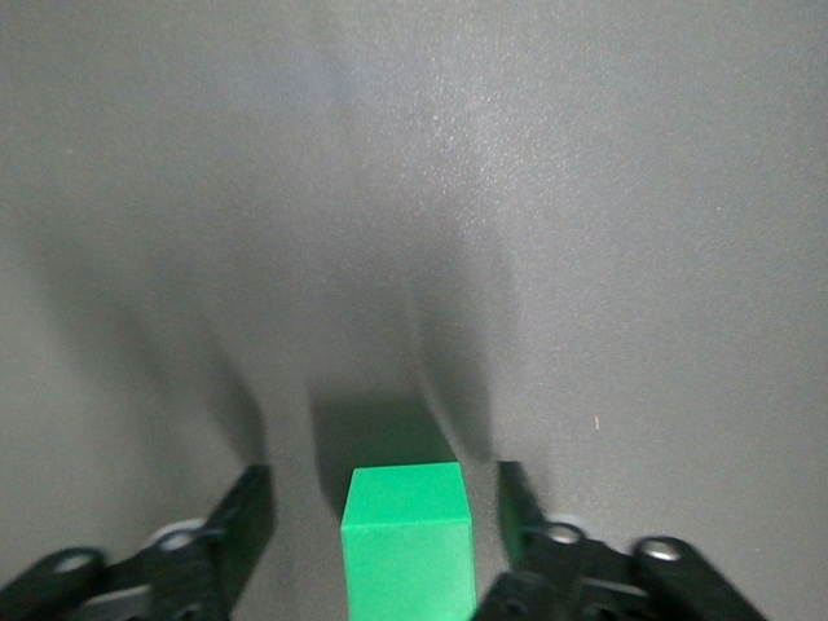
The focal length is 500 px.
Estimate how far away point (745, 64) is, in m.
0.15
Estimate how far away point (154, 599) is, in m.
0.09
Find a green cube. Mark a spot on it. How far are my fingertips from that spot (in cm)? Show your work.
Where the fingertips would meet: at (386, 505), depth: about 16.4 cm
Green cube: at (404, 534), depth: about 12.7 cm
Ahead = object depth - fingertip depth = 12.7 - 16.4 = -3.7 cm
Right of the fingertips: about 0.7 cm
Down from the fingertips: about -0.7 cm
Distance = sqrt(ahead^2 + right^2 + down^2) = sqrt((-3.7)^2 + 0.7^2 + (-0.7)^2) = 3.8 cm
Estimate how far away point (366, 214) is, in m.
0.15
